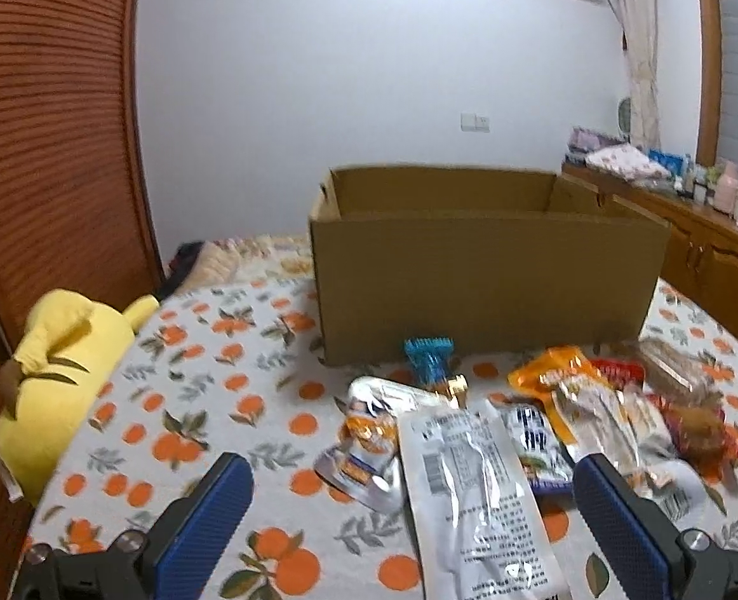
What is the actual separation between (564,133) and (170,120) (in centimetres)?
228.2

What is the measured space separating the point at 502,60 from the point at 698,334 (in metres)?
2.079

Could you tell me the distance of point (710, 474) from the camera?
0.169 meters

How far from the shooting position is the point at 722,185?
1.120 meters

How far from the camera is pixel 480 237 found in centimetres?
26.2

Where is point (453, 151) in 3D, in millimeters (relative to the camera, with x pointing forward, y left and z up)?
(2066, -453, 850)

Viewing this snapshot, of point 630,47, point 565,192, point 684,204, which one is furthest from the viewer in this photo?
point 630,47

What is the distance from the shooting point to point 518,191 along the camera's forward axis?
1.568 ft

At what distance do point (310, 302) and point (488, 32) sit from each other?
212.4 centimetres

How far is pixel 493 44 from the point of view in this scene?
69.66 inches

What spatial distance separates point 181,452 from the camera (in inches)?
9.14

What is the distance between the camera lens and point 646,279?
0.946 feet

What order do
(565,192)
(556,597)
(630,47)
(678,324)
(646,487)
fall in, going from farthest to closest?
(630,47), (565,192), (678,324), (646,487), (556,597)

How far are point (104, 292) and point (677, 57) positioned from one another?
2687 mm

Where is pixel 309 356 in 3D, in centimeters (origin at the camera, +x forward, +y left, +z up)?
(32.7, 5.1, -4.7)

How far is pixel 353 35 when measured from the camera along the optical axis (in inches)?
67.84

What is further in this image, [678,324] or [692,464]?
[678,324]

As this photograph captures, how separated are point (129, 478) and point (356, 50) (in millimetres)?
2121

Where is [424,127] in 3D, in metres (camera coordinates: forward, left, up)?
(1.993, -0.281, 0.958)

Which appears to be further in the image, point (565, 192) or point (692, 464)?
point (565, 192)

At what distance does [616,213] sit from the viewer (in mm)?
345
